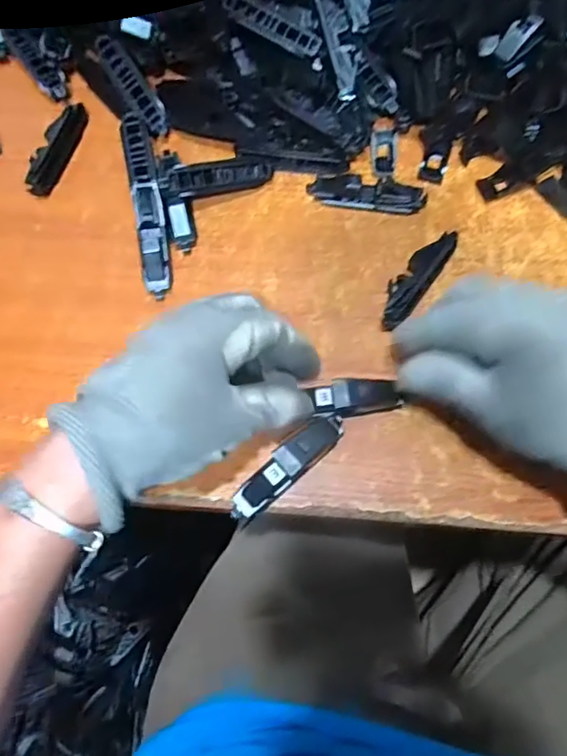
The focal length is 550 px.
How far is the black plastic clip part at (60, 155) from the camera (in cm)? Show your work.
Endpoints: (80, 103), (31, 194)
Real size ≈ 7.5 cm
Apparent size = √((80 − 31)² + (194 − 103)²) = 103 px
Distance from the camera = focal length × real size ÷ apparent size = 550 × 7.5 ÷ 103 = 40.0 cm
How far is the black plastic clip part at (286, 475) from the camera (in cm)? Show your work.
Endpoints: (231, 515), (339, 417)
Real size ≈ 8.5 cm
Apparent size = √((339 − 231)² + (515 − 417)²) = 146 px
Distance from the camera = focal length × real size ÷ apparent size = 550 × 8.5 ÷ 146 = 32.0 cm
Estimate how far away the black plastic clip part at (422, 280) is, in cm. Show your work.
Endpoints: (454, 231), (383, 330)
Real size ≈ 8.0 cm
Apparent size = √((454 − 383)² + (330 − 231)²) = 122 px
Distance from the camera = focal length × real size ÷ apparent size = 550 × 8.0 ÷ 122 = 36.1 cm
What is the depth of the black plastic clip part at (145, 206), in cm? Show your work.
Endpoints: (132, 113), (162, 297)
Real size ≈ 12.9 cm
Apparent size = √((162 − 132)² + (297 − 113)²) = 186 px
Distance from the camera = focal length × real size ÷ apparent size = 550 × 12.9 ÷ 186 = 38.1 cm
